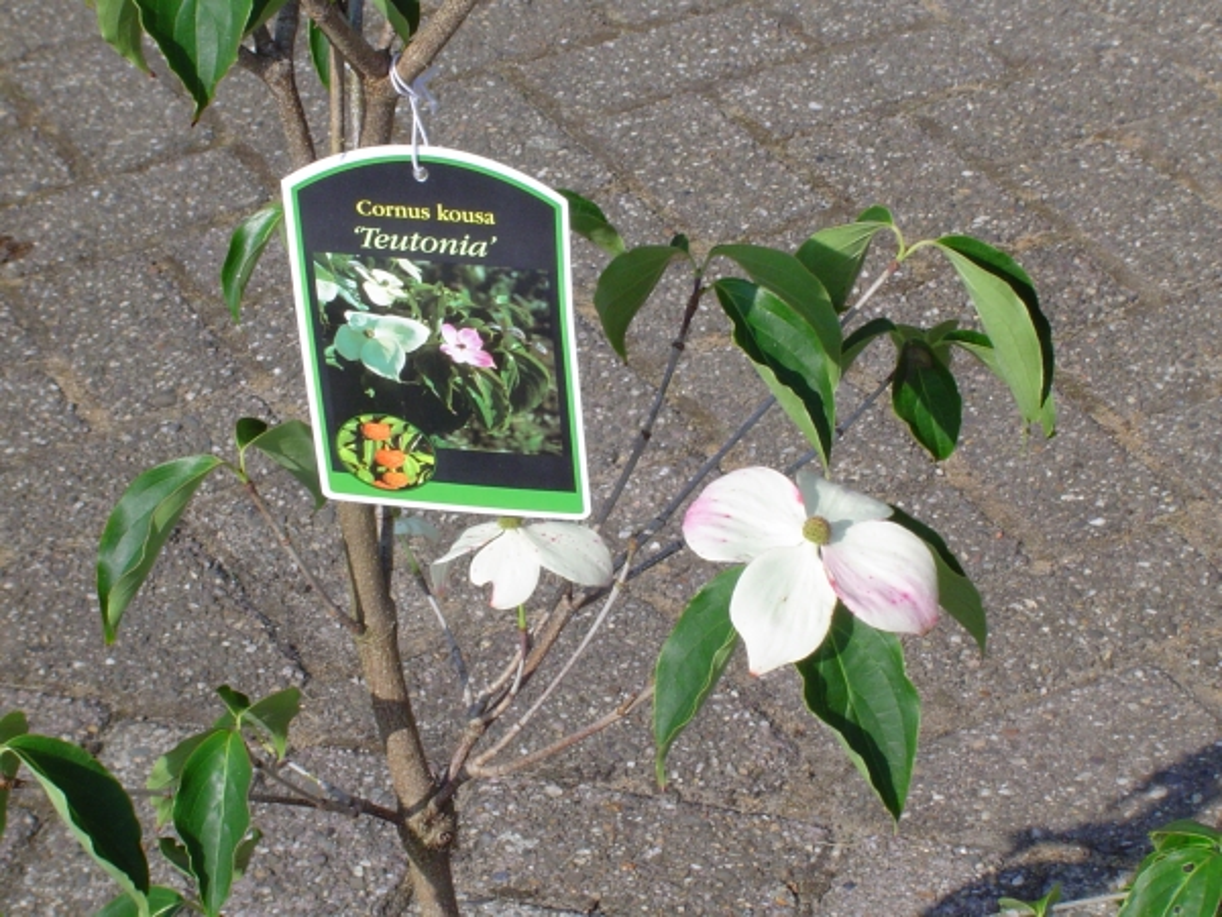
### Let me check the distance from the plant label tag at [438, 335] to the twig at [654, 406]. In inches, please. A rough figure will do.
My estimate is 4 in.

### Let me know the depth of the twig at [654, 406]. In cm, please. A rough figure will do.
86 cm or so.

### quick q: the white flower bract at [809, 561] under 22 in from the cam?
No.

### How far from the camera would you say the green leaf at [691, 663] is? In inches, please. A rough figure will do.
The green leaf at [691, 663] sits about 30 in away.

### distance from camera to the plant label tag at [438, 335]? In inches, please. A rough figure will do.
Its depth is about 32 in.

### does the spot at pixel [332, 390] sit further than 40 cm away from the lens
Yes.

